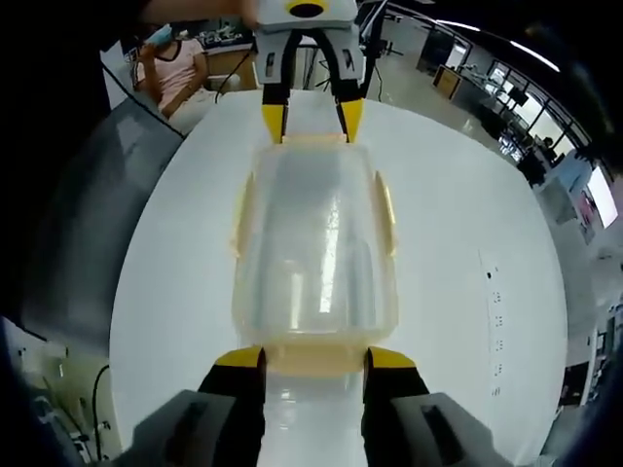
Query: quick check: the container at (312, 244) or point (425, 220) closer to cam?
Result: The container at (312, 244), by the look of it.
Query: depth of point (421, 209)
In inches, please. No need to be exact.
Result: About 12 inches from the camera.
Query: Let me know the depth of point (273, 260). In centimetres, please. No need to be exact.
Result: The depth is 19 centimetres.
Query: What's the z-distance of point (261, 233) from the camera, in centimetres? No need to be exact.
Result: 20 centimetres.
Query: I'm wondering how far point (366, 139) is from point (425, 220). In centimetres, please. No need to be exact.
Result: I get 20 centimetres.
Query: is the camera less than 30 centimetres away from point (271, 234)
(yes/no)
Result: yes
